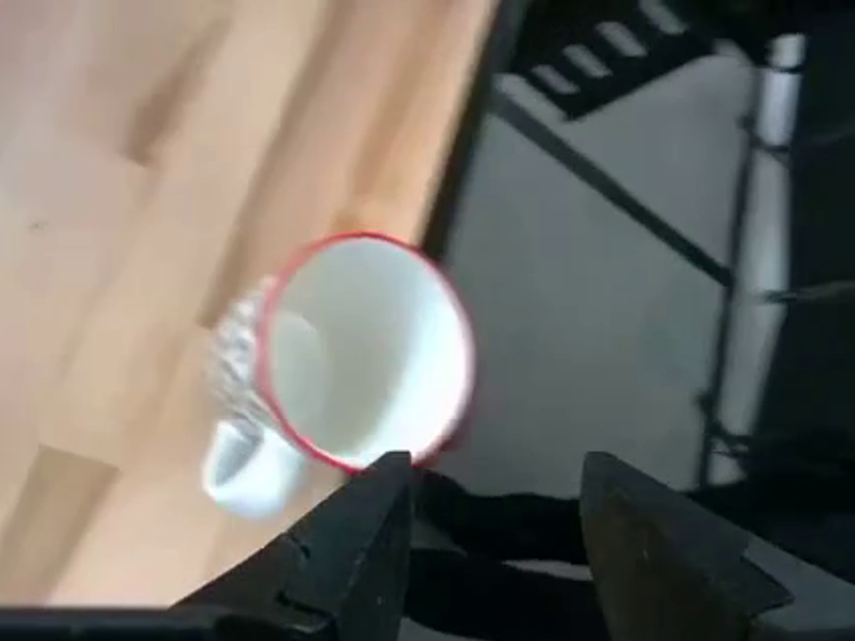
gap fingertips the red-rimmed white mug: 160 millimetres
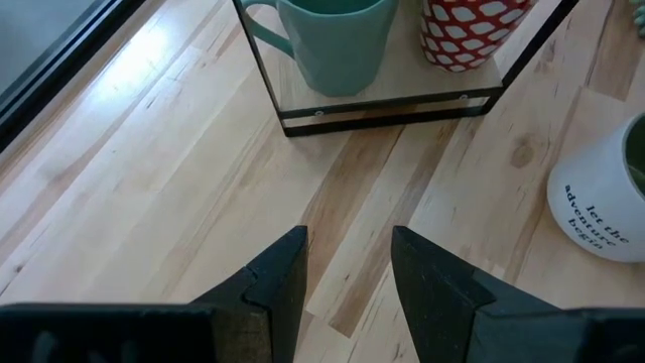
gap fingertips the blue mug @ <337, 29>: 157 millimetres
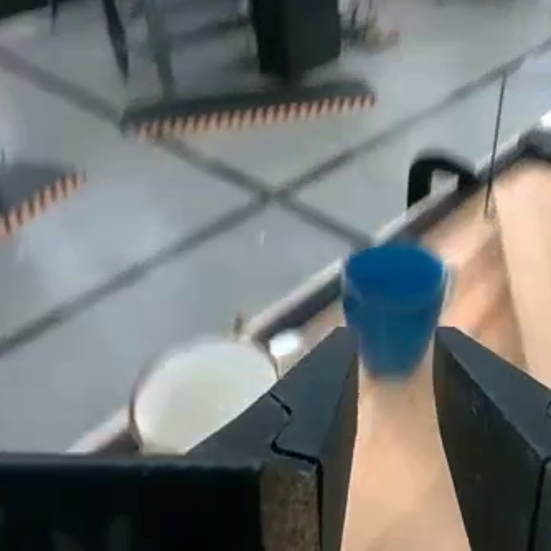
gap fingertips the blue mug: 362 millimetres
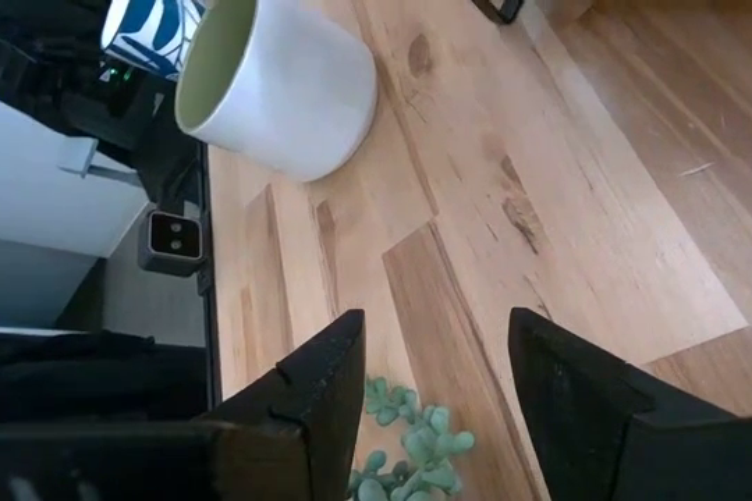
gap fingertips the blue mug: 397 millimetres
